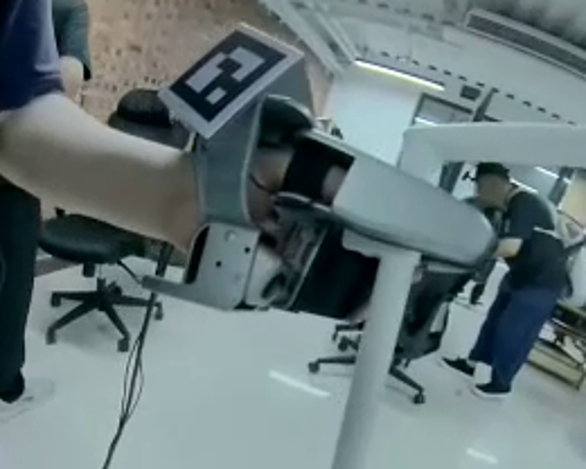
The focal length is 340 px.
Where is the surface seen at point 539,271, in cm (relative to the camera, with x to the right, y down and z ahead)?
(142.0, 15.3, 165.1)

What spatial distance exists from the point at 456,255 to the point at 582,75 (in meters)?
3.348

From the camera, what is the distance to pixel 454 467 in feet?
3.915

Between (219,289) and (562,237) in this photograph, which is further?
(562,237)

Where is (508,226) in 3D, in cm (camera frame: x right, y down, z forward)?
(111.7, -9.0, 158.9)

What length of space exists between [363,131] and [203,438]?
4.750 m

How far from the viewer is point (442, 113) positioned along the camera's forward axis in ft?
14.696

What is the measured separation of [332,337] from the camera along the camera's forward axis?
2.204 m

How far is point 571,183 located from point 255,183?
207.07 inches

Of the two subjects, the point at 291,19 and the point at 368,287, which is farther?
the point at 291,19

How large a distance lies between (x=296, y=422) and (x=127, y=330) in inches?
38.25

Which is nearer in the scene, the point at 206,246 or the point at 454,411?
the point at 206,246

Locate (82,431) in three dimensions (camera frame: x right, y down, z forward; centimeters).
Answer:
(-85.1, 69.0, 111.0)

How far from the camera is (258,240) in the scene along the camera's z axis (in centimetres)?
18.2

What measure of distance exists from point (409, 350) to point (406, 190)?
1.502m

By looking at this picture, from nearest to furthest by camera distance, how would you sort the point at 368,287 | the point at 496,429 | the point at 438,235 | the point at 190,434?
the point at 438,235
the point at 368,287
the point at 190,434
the point at 496,429

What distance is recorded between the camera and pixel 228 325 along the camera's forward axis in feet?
6.888

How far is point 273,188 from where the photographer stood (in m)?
0.186

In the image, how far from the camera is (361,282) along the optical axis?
0.674ft

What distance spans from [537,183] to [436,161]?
5.073 metres

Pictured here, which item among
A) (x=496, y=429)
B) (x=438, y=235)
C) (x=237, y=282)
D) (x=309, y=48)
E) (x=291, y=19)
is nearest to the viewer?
(x=438, y=235)

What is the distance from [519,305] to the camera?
1717 mm

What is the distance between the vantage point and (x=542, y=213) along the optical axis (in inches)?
61.71
